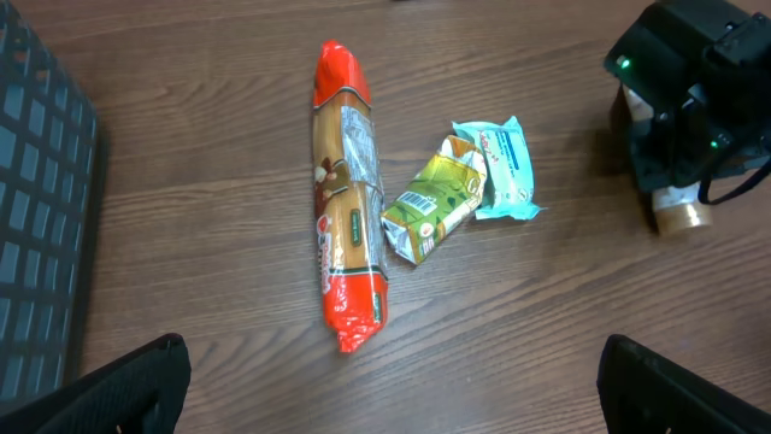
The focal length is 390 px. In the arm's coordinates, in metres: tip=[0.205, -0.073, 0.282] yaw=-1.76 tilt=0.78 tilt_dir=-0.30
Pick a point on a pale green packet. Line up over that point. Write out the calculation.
Pale green packet: at (499, 139)
Where the gripper would land: (353, 348)
Error right in the picture ≈ 0.145 m
Error up in the picture ≈ 0.209 m
Picture right, in the arm's axes = (cos(yaw), sin(yaw)) = (cos(-1.76), sin(-1.76)) = (-0.188, -0.982)
Picture up, in the arm's axes = (-sin(yaw), cos(yaw)) = (0.982, -0.188)
Move = error right · picture right + error up · picture up = 0.145 · (-0.188, -0.982) + 0.209 · (0.982, -0.188) = (0.178, -0.182) m
Goal = tip + move = (0.205, -0.073) + (0.178, -0.182) = (0.383, -0.255) m
Distance to move = √(0.178² + (-0.182)²) = 0.255 m
Lined up before the move (within 0.02 m)? 0.255 ≥ 0.02, so no
